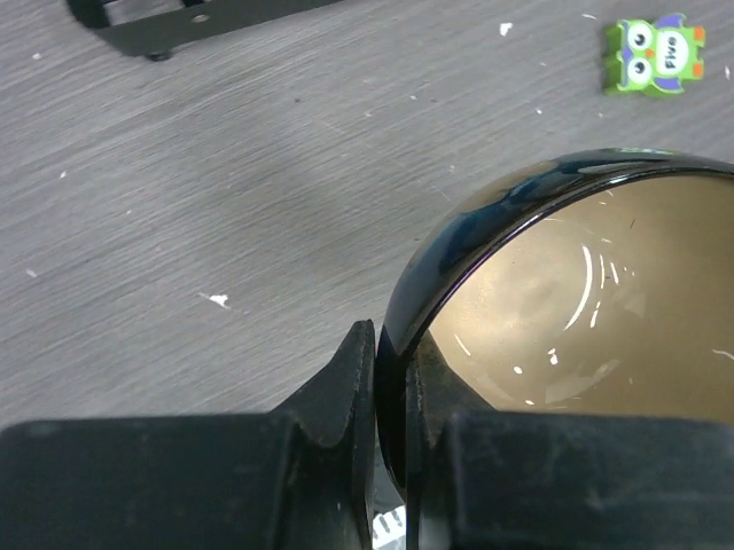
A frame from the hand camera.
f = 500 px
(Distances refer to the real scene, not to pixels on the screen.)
(1) The point at 356,347 from the point at 318,32, distance? Roughly is fine.
Solution: 28 centimetres
(2) what depth is the point at 318,32 at
Roughly is fine.
Solution: 33 centimetres
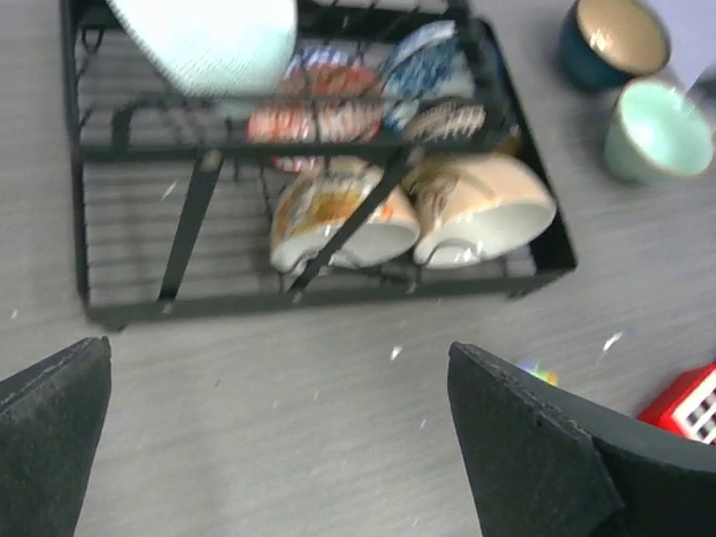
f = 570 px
(3) The point at 565,355 from the point at 372,140, distance? Roughly is fine.
Solution: 38 centimetres
(4) what depth is the point at 372,140 at
Roughly is fine.
Solution: 26 centimetres
